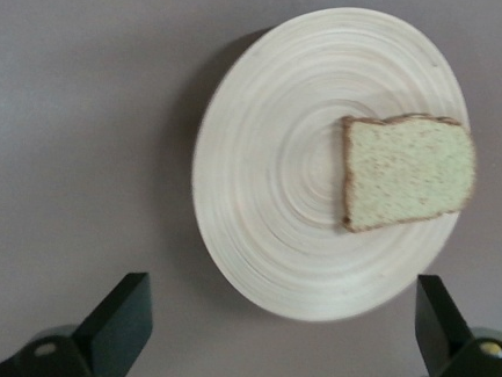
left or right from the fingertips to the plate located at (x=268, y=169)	left
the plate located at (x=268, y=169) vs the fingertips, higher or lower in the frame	higher
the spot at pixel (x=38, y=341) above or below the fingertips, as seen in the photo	below
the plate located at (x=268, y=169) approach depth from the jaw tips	0.258 m
